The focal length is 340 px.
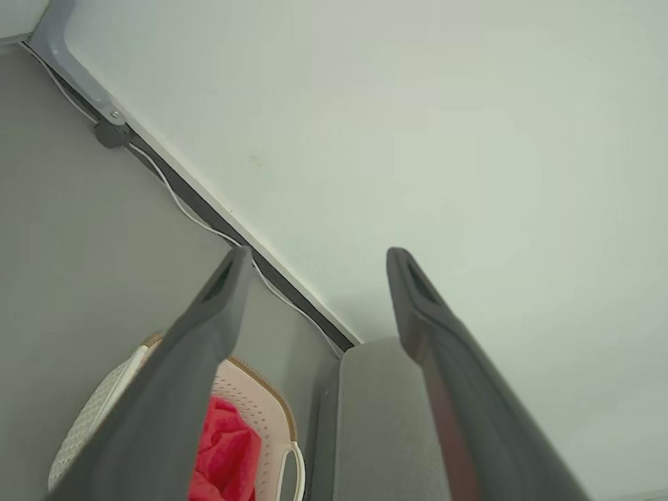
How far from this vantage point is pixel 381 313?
869mm

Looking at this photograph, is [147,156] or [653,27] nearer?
[653,27]

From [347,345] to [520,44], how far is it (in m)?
0.75

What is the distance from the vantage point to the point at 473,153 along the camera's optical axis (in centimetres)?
59.3

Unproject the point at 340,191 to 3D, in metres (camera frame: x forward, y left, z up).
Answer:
(0.657, -0.012, 0.114)

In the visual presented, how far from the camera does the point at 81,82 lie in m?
0.50

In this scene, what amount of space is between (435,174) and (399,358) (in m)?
0.35

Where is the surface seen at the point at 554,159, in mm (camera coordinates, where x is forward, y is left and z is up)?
(584, -367, 152)

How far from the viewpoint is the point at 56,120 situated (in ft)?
1.64

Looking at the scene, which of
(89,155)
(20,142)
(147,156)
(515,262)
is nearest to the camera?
(20,142)

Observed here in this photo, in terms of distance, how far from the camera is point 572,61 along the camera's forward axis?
0.49 m

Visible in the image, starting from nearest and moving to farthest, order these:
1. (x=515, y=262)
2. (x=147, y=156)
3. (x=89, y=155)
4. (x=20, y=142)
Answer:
(x=20, y=142) → (x=89, y=155) → (x=147, y=156) → (x=515, y=262)

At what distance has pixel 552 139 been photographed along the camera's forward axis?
0.56 meters

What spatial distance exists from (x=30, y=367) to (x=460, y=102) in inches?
27.02

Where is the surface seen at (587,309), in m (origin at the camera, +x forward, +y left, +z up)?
(0.790, -0.564, -0.132)

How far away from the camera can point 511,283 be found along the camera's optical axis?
0.77 meters

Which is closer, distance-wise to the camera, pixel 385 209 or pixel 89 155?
pixel 89 155

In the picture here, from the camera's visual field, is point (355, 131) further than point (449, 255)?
No

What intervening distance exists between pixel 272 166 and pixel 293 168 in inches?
1.56

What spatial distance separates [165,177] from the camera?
635mm

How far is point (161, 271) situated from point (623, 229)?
0.84 meters

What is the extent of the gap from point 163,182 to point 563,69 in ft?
2.27

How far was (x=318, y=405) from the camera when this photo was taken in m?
0.76
